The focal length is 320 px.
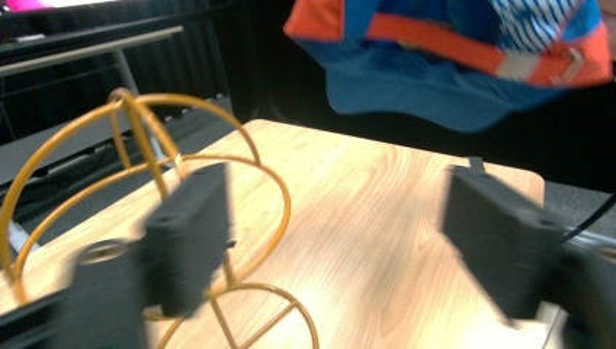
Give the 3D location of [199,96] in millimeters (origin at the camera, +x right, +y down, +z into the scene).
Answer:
(-882, -636, 2562)

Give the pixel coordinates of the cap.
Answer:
[452, 60]

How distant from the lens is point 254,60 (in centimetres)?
153.3

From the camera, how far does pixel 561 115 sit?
1.067 metres

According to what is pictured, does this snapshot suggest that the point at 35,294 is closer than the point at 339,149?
Yes

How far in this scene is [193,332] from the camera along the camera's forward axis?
32.4 centimetres

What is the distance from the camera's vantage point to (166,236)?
64 millimetres

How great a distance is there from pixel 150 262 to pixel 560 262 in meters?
0.085

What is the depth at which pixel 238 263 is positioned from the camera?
0.397 metres

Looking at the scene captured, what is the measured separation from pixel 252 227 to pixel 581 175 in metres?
1.303

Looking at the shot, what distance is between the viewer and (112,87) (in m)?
1.927

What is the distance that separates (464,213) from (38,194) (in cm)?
215.7

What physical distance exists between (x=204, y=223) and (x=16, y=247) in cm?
171.5

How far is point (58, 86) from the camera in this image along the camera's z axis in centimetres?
168.9

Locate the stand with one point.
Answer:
(137, 181)

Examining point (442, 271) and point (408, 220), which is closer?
point (442, 271)

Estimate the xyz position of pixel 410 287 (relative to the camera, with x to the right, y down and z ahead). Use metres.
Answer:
(0.113, 0.124, 0.348)

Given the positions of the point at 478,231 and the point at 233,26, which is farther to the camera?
the point at 233,26

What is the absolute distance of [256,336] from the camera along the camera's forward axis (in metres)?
0.313
